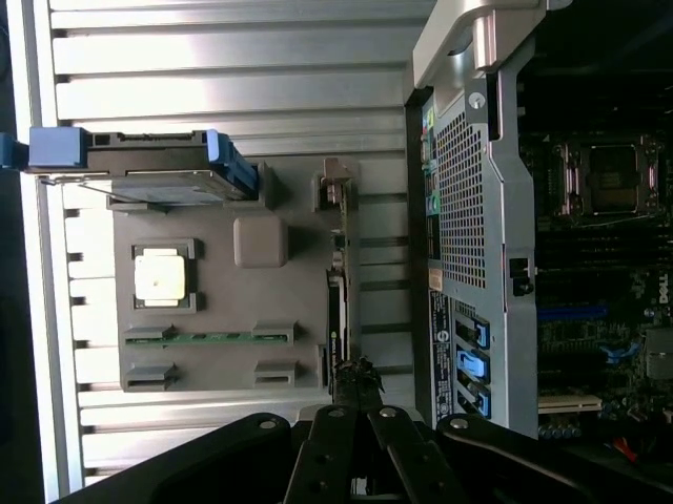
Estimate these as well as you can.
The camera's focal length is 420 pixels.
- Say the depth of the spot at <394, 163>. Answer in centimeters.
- 37.7 centimeters
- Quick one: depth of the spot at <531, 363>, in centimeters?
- 21.4 centimeters
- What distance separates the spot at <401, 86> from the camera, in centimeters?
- 37.5 centimeters
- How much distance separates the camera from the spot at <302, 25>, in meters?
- 0.370 meters
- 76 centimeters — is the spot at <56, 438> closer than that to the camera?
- yes
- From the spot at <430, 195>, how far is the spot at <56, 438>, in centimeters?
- 40.5 centimeters
